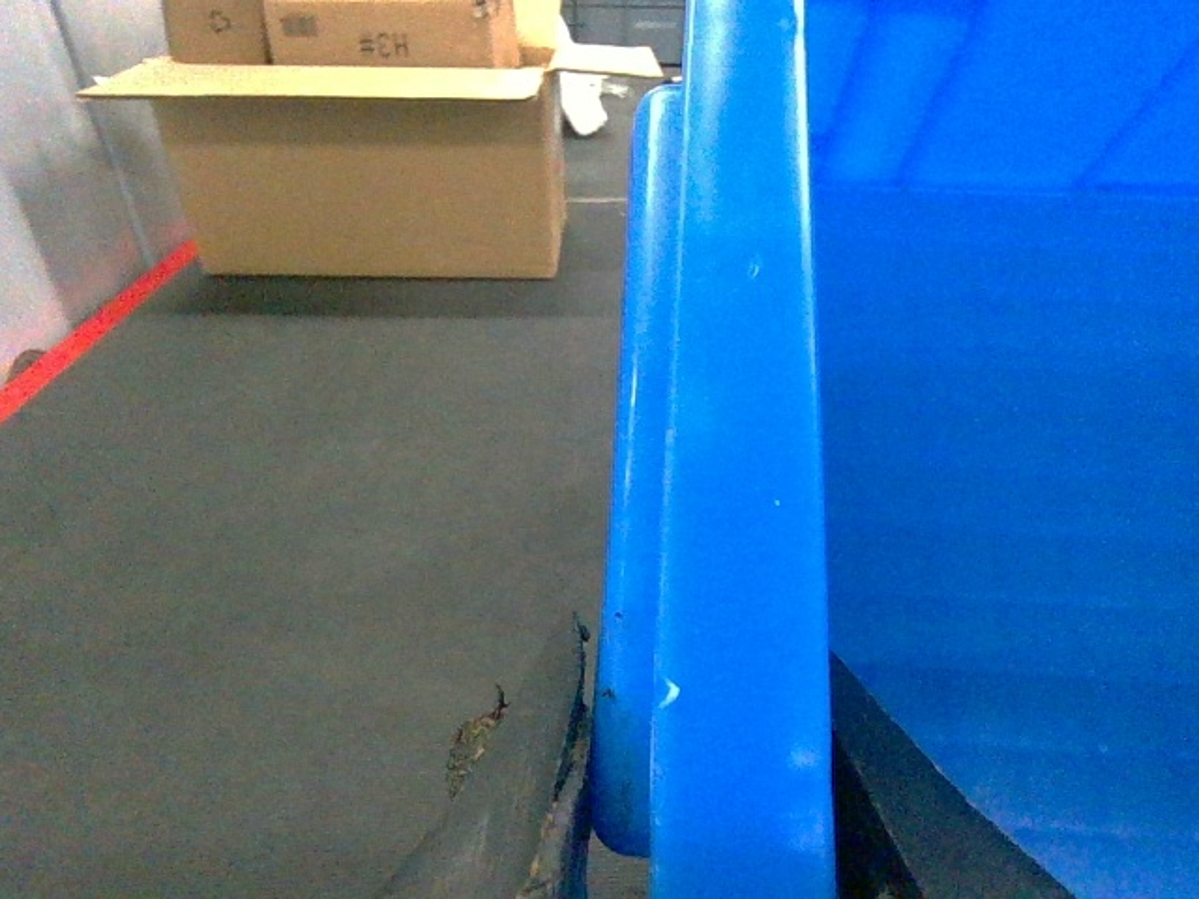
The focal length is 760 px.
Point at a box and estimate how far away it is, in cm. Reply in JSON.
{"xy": [207, 29], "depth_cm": 86.7}
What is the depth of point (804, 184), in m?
0.09
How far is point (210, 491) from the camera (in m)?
0.62
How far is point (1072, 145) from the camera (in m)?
0.27
